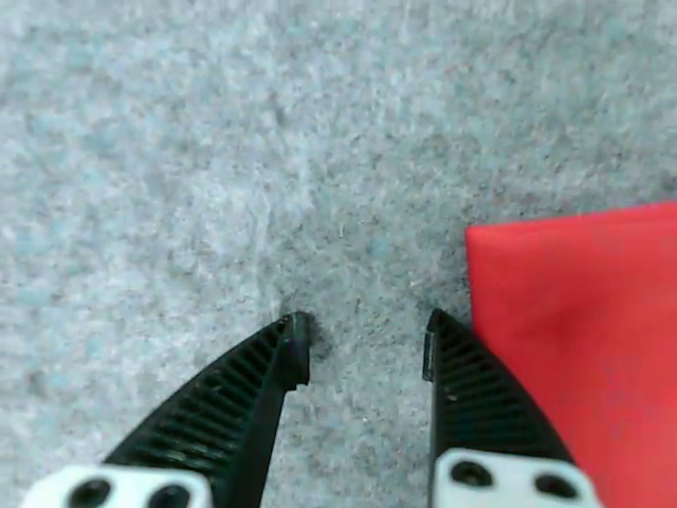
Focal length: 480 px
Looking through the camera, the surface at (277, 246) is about 117 millimeters away.
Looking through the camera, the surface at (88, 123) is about 109 millimeters away.
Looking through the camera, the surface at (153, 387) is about 124 millimeters away.
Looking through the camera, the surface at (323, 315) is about 121 millimeters away.
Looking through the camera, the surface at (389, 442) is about 130 millimeters away.
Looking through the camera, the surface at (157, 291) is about 118 millimeters away.
